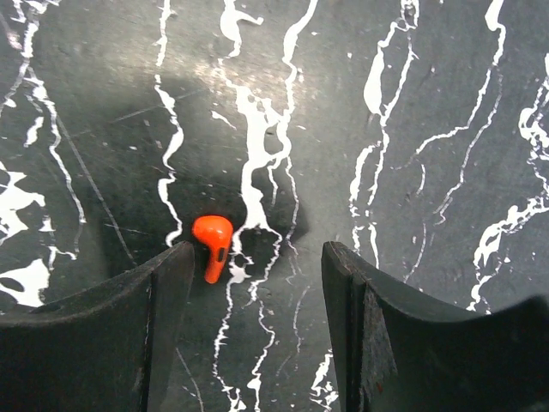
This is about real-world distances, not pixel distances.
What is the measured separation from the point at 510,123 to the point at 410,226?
0.261 ft

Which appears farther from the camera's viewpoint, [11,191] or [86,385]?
[11,191]

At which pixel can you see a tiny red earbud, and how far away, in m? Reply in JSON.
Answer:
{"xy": [213, 245], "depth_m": 0.149}

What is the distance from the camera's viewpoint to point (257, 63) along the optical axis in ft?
0.455

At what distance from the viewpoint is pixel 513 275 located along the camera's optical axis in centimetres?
22.0

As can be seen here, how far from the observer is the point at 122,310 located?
0.076 meters

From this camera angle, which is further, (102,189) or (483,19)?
(483,19)

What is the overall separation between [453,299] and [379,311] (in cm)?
16.6

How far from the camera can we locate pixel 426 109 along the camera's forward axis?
16.7 centimetres

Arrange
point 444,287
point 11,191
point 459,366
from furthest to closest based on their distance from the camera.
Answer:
point 444,287, point 11,191, point 459,366

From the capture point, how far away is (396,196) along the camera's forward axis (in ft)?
0.579

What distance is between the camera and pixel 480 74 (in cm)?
17.0

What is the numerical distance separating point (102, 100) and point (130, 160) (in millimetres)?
24

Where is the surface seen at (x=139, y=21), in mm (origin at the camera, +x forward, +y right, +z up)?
(123, -50, 69)

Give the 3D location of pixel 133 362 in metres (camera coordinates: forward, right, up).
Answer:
(0.081, -0.034, -0.037)

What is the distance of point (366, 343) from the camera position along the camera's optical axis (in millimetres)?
85

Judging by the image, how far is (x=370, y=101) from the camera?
15.7cm

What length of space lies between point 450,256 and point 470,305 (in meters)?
0.044
